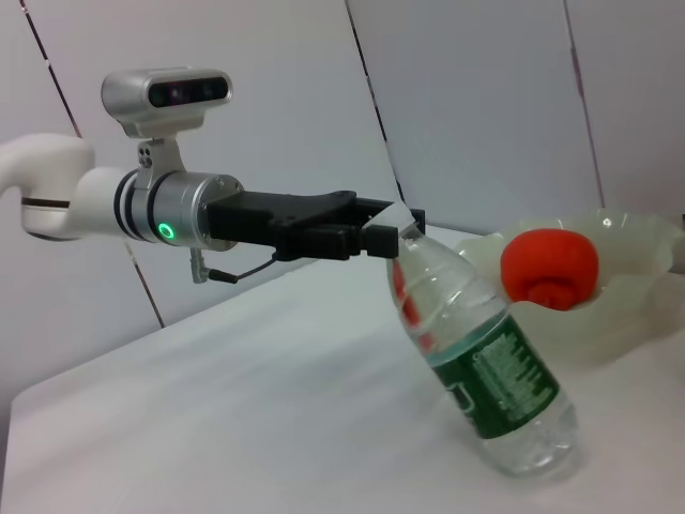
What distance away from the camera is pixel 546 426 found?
0.39 metres

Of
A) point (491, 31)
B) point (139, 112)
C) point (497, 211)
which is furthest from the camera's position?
point (497, 211)

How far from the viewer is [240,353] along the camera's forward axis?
72.6cm

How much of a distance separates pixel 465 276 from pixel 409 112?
0.56m

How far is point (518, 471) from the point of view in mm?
404

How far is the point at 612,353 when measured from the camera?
501mm

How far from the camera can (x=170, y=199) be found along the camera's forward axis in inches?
18.11

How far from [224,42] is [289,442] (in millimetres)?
574

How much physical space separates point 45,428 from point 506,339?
534 millimetres

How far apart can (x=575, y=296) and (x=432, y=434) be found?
19.8cm

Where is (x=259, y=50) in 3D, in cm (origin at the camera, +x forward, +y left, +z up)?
(89.4, 12.4, 28.5)

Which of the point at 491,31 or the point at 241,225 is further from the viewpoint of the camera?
the point at 491,31

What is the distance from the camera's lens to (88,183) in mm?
501

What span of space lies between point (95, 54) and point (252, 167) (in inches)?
9.52

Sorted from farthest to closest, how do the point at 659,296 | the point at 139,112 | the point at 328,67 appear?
the point at 328,67
the point at 659,296
the point at 139,112

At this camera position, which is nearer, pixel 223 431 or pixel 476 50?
pixel 223 431

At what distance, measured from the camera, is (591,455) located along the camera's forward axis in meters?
0.40

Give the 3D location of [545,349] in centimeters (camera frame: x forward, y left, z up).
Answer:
(53.3, -16.0, -7.4)

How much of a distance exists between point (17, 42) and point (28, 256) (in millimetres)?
257

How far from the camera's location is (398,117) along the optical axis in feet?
3.08

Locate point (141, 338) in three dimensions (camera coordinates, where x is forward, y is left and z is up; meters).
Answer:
(0.884, 0.282, -0.109)

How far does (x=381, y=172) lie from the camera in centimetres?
100.7
